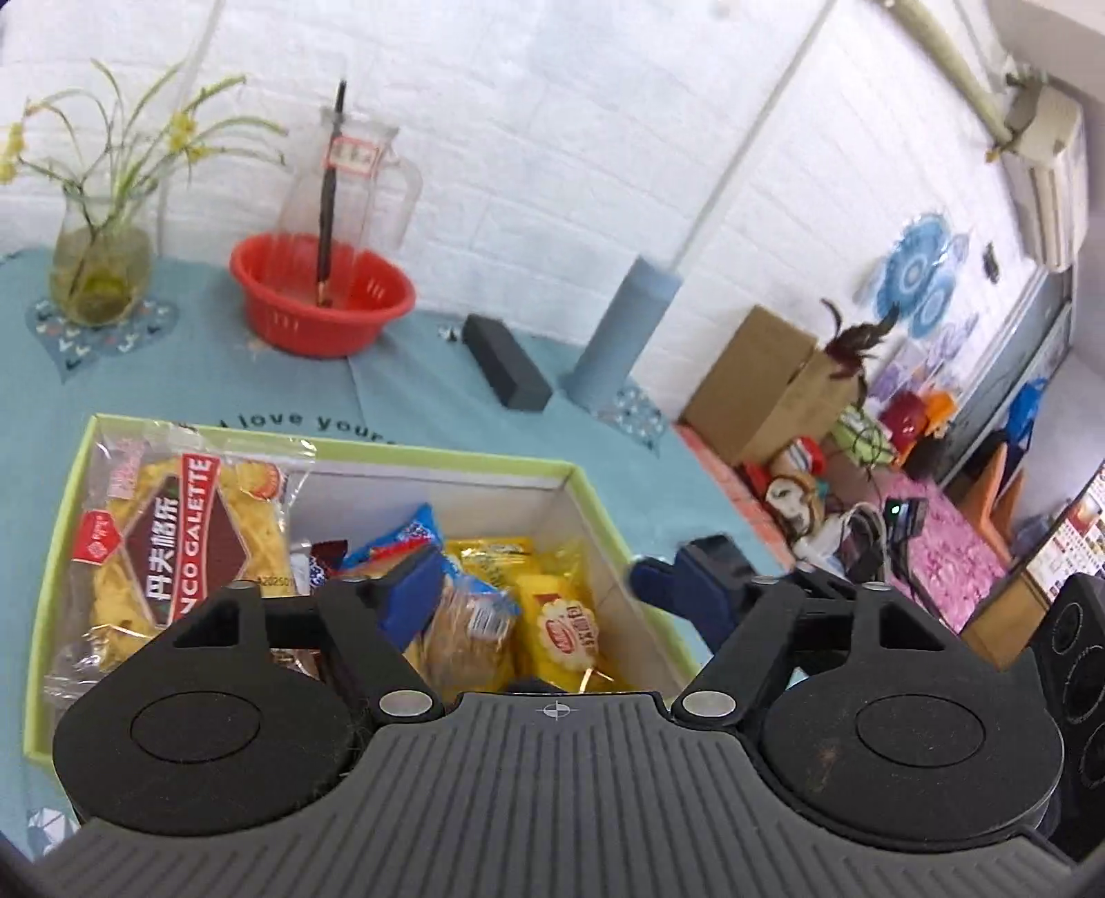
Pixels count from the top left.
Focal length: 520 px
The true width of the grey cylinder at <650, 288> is 0.06 meters.
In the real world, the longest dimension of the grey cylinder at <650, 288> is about 0.18 meters.
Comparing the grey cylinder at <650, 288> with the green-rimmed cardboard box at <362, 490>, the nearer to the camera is the green-rimmed cardboard box.
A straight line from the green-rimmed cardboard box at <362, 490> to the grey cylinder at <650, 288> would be 0.39 meters long.
